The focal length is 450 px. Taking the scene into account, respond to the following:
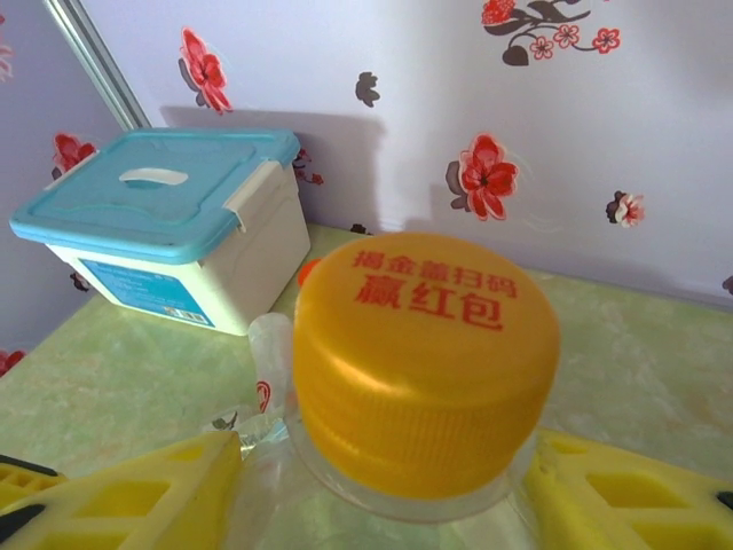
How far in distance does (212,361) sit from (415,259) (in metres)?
0.54

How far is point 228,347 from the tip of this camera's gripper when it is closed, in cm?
52.2

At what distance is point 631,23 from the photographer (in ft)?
1.20

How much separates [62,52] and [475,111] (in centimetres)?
63.3

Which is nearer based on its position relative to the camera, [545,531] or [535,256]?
[545,531]

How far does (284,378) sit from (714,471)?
397 millimetres

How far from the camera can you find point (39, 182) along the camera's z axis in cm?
68.1

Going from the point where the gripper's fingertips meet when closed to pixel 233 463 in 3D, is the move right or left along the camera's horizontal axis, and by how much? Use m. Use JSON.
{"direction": "left", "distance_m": 0.028}

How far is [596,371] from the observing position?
45.7 centimetres

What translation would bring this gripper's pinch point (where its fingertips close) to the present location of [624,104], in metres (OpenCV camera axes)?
(0.235, -0.195, 0.317)

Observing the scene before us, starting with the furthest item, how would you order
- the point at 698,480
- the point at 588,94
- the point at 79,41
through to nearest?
1. the point at 79,41
2. the point at 588,94
3. the point at 698,480

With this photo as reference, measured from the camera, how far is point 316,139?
0.62 metres

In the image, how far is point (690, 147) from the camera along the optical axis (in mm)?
408

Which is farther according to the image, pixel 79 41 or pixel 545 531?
pixel 79 41

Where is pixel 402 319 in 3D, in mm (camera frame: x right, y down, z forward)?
(5, 6, 64)

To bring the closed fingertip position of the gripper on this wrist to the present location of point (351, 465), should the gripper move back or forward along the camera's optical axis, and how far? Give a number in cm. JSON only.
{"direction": "back", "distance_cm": 2.6}

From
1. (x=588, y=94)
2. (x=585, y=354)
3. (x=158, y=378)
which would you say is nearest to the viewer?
(x=588, y=94)

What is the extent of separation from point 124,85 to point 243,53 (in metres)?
0.29

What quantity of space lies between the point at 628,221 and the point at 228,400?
0.50 metres

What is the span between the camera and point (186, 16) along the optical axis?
58.1 centimetres

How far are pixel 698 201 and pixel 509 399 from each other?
0.49 m

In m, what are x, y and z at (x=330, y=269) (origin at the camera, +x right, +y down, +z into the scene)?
(-0.006, -0.001, 0.073)

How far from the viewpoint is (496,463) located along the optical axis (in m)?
0.07

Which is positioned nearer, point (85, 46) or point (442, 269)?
point (442, 269)

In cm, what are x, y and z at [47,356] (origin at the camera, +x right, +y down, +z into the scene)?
(-46.2, 11.6, 63.3)

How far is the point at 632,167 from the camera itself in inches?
17.51

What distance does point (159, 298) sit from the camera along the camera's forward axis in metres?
0.57
